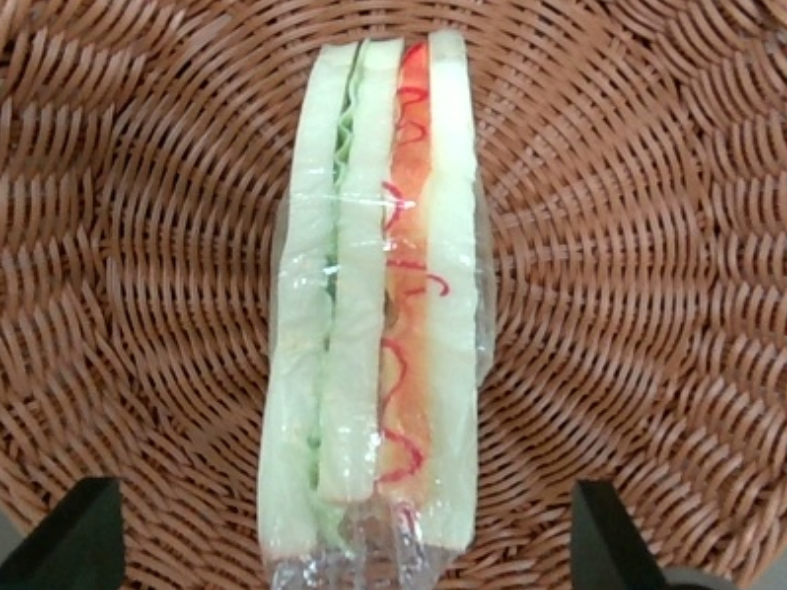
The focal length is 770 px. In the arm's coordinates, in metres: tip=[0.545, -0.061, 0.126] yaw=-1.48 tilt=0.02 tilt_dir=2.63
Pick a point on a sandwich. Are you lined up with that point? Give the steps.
Sandwich: at (375, 336)
Spot straight below the gripper: (353, 492)
Offset right in the picture ≈ 0.004 m
Offset up in the picture ≈ 0.027 m
Picture right, in the arm's axes = (cos(yaw), sin(yaw)) = (cos(-1.48), sin(-1.48)) = (0.091, -0.996)
Picture up, in the arm's axes = (-sin(yaw), cos(yaw)) = (0.996, 0.091)
Move = offset right × picture right + offset up × picture up = 0.004 × (0.091, -0.996) + 0.027 × (0.996, 0.091) = (0.027, -0.002) m
New position = tip + move = (0.545, -0.061) + (0.027, -0.002) = (0.572, -0.063) m
Distance to move = √(0.027² + (-0.002)²) = 0.027 m
Lined up (within 0.02 m)? 0.027 ≥ 0.02, so no
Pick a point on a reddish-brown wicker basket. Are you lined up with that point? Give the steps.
Reddish-brown wicker basket: at (71, 158)
Spot straight below the gripper: (353, 492)
Offset right in the picture ≈ -0.101 m
Offset up in the picture ≈ 0.064 m
Picture right, in the arm's axes = (cos(yaw), sin(yaw)) = (cos(-1.48), sin(-1.48)) = (0.091, -0.996)
Picture up, in the arm's axes = (-sin(yaw), cos(yaw)) = (0.996, 0.091)
Move = offset right × picture right + offset up × picture up = -0.101 × (0.091, -0.996) + 0.064 × (0.996, 0.091) = (0.055, 0.106) m
New position = tip + move = (0.545, -0.061) + (0.055, 0.106) = (0.600, 0.045) m
Distance to move = √(0.055² + 0.106²) = 0.119 m
Lined up (within 0.02 m)? 0.119 ≥ 0.02, so no
